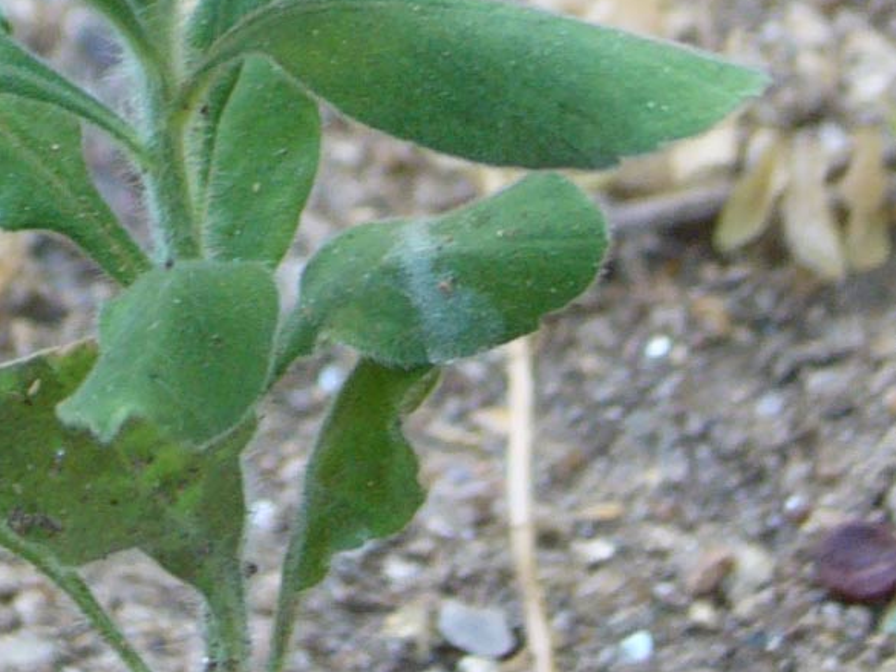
Question: Check whether the distance from the camera to the dried twig seen at (541, 639) is below 60 centimeters.
(1) Yes (2) No
Answer: 1

Question: Which is nearer to us in this shot, the fuzzy leaf seen at (490, 74) or point (547, 582)?
(1) point (547, 582) (2) the fuzzy leaf seen at (490, 74)
Answer: 2

Question: What's the 3D distance the fuzzy leaf seen at (490, 74) to the dried twig seen at (541, 639)?
(1) 15.7 centimeters (2) 5.9 centimeters (3) 9.6 centimeters (4) 3.6 centimeters
Answer: 3

Question: Tell me the distance between the camera and point (296, 22).
(1) 17.0 centimeters (2) 11.2 centimeters (3) 25.7 centimeters (4) 39.0 centimeters
Answer: 3

Question: What depth would a depth sensor at the camera report for point (807, 388)?
(1) 21.5 centimeters (2) 35.8 centimeters
Answer: 2

Question: Find the depth of point (639, 336).
(1) 78.4 centimeters (2) 17.7 centimeters (3) 37.3 centimeters (4) 165.1 centimeters
Answer: 3

